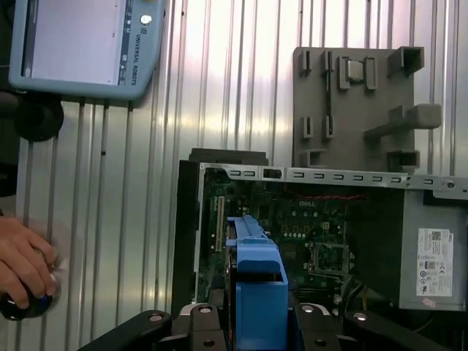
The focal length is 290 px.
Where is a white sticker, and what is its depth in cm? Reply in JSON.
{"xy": [432, 257], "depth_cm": 33.3}
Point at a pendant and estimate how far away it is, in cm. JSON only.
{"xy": [80, 43], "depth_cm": 45.4}
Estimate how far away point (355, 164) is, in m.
0.488
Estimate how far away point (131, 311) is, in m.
0.475
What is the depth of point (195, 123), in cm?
48.8
